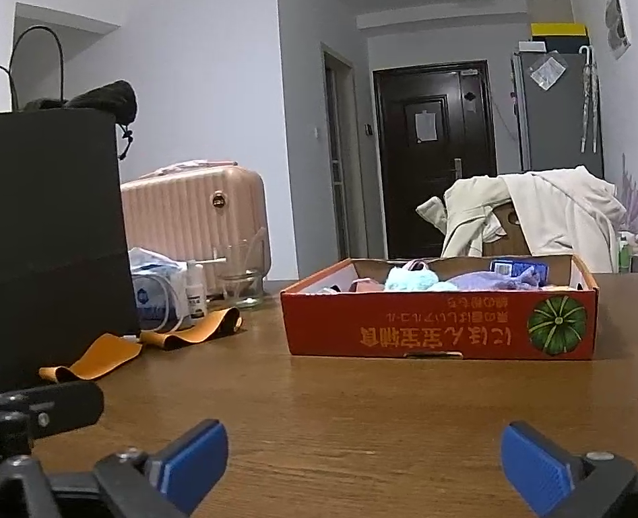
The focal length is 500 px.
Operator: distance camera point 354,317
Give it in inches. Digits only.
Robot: 20.2
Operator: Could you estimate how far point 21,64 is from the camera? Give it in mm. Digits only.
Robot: 3784
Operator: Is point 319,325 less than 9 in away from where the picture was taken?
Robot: nope
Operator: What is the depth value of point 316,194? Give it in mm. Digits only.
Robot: 3618
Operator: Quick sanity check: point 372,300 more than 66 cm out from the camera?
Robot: nope
